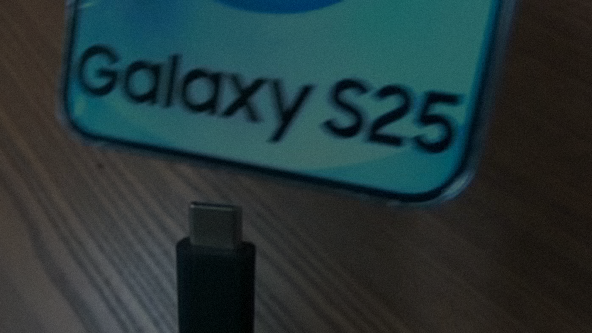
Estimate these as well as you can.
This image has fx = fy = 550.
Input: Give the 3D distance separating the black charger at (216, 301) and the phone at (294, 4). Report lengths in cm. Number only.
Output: 4.8
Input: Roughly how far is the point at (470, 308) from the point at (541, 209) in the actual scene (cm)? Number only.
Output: 4.2
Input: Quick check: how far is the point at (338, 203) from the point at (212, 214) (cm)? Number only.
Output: 15.0
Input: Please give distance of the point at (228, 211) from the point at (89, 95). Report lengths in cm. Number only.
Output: 3.2
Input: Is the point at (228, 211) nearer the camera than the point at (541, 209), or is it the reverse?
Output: point at (228, 211)
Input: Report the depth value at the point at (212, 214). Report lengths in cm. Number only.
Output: 8.7
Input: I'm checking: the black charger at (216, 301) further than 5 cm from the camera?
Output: yep
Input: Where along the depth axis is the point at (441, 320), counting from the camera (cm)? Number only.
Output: 20.9
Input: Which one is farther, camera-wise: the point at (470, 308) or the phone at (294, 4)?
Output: point at (470, 308)
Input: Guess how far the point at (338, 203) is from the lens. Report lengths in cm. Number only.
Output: 23.3
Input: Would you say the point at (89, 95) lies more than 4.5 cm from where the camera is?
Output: yep
